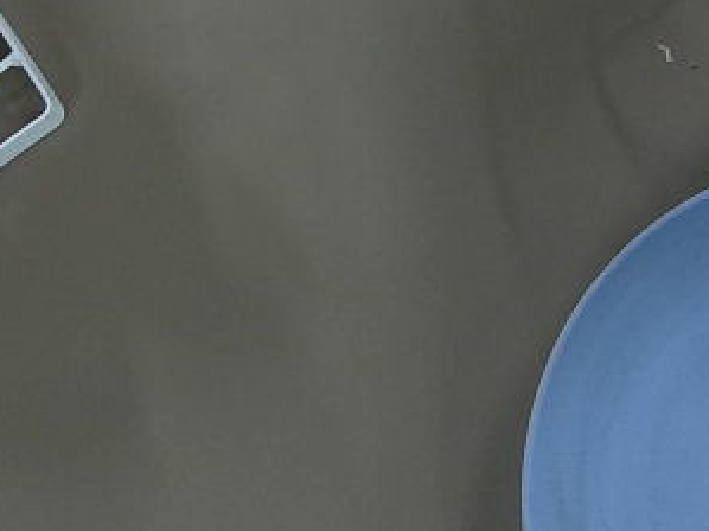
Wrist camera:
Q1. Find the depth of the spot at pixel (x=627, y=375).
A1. Looks like 384 millimeters.

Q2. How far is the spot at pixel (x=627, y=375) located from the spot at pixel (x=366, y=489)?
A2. Around 100 millimeters, point to point.

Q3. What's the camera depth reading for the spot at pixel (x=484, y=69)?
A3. 406 millimeters.

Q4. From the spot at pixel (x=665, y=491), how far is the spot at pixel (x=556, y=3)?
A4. I get 180 millimeters.

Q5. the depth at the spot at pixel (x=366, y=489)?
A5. Its depth is about 397 millimeters.

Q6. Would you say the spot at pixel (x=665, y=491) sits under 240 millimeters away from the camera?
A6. Nope.

